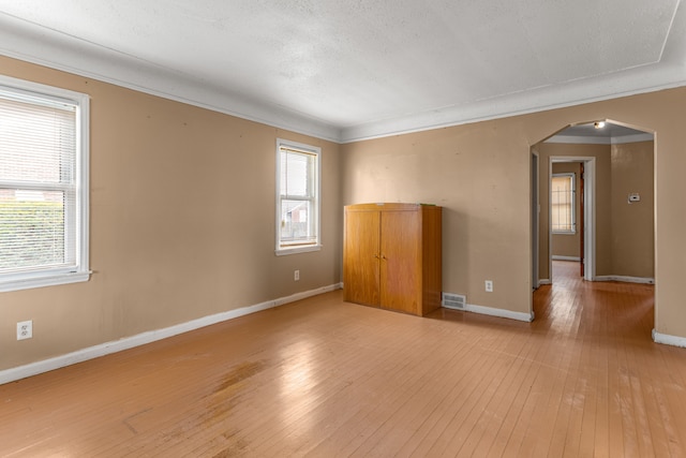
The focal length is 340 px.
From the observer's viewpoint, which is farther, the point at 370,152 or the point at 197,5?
the point at 370,152

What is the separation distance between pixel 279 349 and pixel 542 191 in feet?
17.7

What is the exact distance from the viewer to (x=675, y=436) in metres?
1.91

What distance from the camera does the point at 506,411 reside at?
2.16m

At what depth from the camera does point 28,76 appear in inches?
102

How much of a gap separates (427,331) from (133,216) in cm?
317

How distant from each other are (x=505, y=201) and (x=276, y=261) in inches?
120

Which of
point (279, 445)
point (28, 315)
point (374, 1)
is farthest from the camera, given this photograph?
point (28, 315)

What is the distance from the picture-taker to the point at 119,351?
3088mm

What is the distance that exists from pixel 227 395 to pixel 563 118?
4270mm

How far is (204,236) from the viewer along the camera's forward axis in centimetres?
374

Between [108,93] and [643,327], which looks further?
[643,327]

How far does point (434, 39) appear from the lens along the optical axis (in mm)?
2654

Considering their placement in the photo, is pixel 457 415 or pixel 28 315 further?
pixel 28 315

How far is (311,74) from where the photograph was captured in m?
3.34

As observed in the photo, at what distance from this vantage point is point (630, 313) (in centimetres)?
423

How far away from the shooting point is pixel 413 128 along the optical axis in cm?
480

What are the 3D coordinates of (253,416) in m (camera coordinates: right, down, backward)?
(-0.56, 1.17, -2.10)

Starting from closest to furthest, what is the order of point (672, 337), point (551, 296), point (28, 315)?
point (28, 315) < point (672, 337) < point (551, 296)

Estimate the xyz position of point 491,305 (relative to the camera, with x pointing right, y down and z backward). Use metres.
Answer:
(1.87, 0.96, -4.24)

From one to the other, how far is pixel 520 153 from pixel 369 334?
2.75 m

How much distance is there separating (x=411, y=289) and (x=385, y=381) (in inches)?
71.5

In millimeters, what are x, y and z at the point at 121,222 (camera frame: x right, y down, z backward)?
(-2038, -59, -3096)
